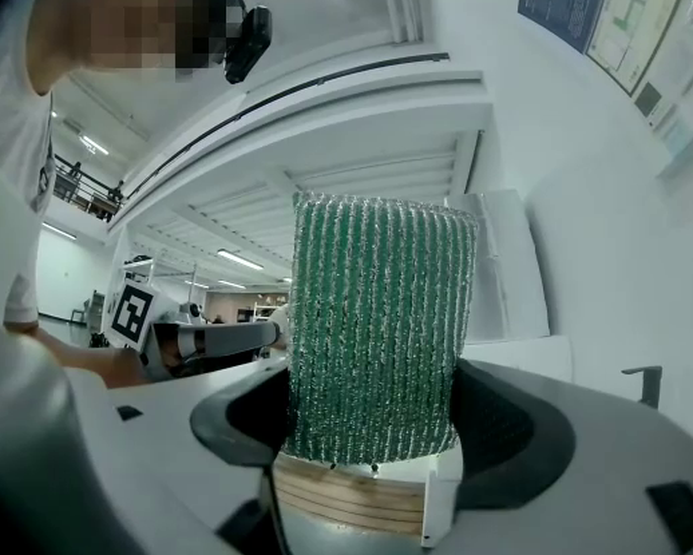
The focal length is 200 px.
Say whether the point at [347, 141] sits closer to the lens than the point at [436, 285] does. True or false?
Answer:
false
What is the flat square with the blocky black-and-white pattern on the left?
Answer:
It looks like a printed fiducial marker, the kind cameras use for tracking.
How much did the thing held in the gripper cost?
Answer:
The photo doesn't show its price, so I can't tell.
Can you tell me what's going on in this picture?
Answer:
A gripper with dark fingers holds up a green and silver striped scrubbing pad in a bright white indoor space, with a person at the left and a black-and-white marker on a device behind.
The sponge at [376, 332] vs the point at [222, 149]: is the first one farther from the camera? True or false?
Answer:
false
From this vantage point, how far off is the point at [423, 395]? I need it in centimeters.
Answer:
9.4 cm
